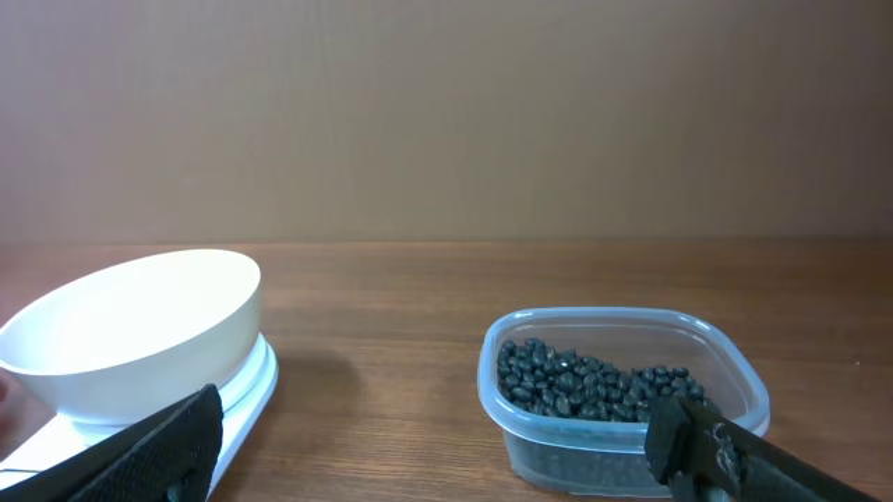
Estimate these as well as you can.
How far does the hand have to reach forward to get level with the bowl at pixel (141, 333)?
232 mm
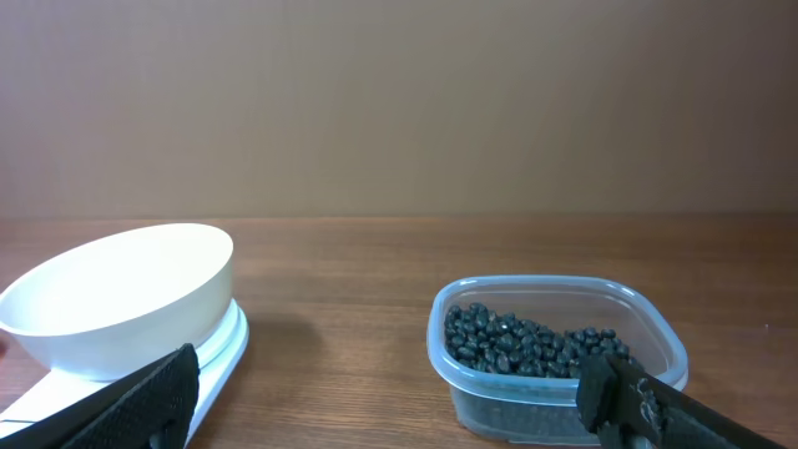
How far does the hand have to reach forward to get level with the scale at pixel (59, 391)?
159 mm
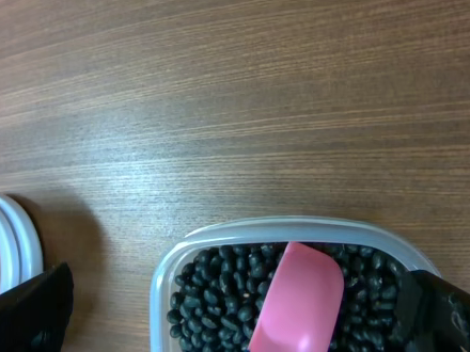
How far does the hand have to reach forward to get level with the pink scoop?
47 mm
